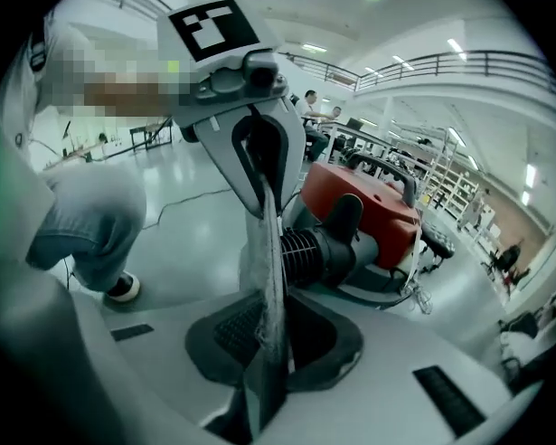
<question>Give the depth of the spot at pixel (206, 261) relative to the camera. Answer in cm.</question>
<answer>About 53 centimeters from the camera.</answer>
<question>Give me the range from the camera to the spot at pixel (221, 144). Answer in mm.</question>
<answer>I'd estimate 96 millimeters.</answer>
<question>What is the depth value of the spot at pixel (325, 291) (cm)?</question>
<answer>14 centimeters or so.</answer>
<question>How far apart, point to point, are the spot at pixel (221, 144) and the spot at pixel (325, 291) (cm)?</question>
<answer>About 18 centimeters, straight-line.</answer>
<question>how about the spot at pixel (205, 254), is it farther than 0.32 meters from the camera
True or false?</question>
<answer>true</answer>
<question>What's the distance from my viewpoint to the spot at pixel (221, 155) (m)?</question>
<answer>The camera is 0.10 meters from the spot at pixel (221, 155).</answer>
